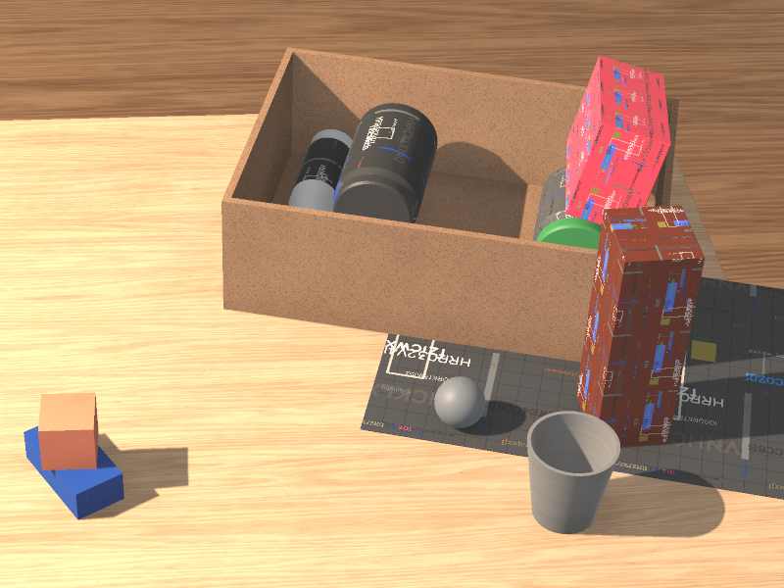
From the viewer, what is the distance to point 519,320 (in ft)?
5.087

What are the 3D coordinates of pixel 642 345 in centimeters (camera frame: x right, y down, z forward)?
(19.9, 4.1, 141.5)

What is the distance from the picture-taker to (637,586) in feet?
4.487

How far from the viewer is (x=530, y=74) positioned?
10.979 feet

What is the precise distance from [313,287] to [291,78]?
0.265 m

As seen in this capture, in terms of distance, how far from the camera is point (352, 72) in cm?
172.3

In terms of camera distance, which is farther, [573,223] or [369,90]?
[369,90]

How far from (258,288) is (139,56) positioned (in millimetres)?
1843

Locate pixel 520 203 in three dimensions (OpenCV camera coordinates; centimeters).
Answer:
(12.6, -8.9, 174.3)

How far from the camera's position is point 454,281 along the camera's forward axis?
1.536 metres

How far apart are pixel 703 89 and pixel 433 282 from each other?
191.2 cm

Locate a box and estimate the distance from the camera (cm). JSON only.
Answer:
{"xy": [639, 321], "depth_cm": 139.8}

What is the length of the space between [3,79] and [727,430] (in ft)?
6.788

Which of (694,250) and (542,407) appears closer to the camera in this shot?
(694,250)

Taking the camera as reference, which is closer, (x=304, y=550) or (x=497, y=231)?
(x=304, y=550)

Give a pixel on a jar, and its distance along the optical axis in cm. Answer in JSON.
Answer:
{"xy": [387, 165], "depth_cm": 160.1}

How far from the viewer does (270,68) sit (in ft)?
10.902

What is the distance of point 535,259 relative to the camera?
150.6 cm

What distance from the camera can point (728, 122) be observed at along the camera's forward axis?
325.2 cm
